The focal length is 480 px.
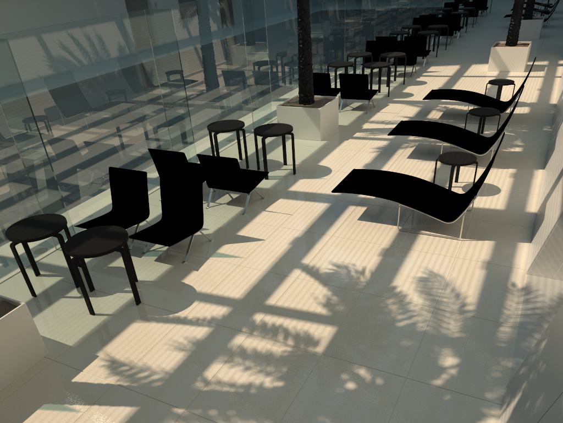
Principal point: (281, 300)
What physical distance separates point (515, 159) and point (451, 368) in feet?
18.7

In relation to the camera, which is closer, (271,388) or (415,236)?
(271,388)

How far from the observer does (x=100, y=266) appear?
6339mm

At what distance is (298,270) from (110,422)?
285 cm

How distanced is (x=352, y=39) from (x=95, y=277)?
1178 centimetres

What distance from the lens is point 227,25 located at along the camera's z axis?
30.0 feet

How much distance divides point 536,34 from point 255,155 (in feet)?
49.5

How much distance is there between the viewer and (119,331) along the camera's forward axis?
5.16 m

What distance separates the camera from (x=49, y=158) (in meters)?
6.38

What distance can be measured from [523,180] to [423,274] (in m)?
3.37

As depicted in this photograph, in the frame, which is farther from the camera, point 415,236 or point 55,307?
point 415,236

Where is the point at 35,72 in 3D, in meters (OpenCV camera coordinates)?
(-3.06, -2.82, 5.95)

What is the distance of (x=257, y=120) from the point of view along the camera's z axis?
10624 millimetres

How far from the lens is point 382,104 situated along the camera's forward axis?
12.0 metres

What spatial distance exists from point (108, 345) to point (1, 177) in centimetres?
268

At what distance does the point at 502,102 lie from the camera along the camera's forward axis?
10.5 m

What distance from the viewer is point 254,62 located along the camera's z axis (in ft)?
32.5

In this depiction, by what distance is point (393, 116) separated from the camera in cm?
1109

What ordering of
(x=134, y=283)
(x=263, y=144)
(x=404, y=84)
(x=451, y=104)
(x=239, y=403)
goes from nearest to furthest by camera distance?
(x=239, y=403)
(x=134, y=283)
(x=263, y=144)
(x=451, y=104)
(x=404, y=84)

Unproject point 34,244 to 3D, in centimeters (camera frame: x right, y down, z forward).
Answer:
(-333, -75, 645)

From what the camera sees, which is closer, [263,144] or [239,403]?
[239,403]

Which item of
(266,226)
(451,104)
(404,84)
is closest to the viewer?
(266,226)

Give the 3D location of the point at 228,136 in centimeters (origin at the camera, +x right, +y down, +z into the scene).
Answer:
(-110, -341, 995)
